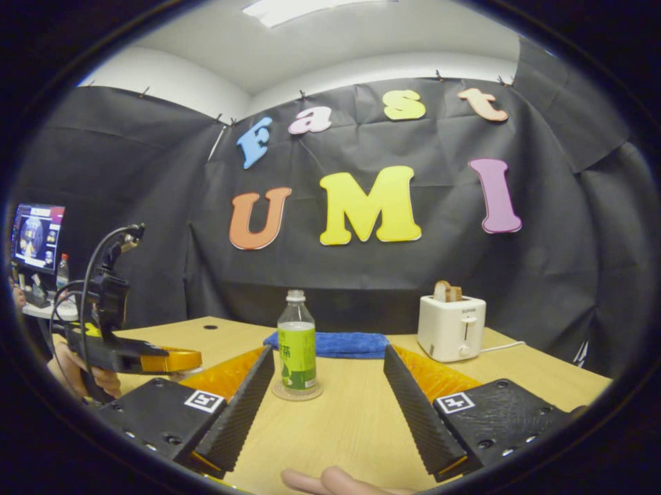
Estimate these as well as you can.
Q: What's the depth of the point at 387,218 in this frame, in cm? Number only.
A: 76.5
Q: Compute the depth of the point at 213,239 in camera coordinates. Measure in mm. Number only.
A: 1145
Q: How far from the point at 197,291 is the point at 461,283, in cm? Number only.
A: 131.7
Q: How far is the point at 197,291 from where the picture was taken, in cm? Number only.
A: 111.3
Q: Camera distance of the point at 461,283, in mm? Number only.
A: 624
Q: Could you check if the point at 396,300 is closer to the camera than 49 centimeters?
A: no
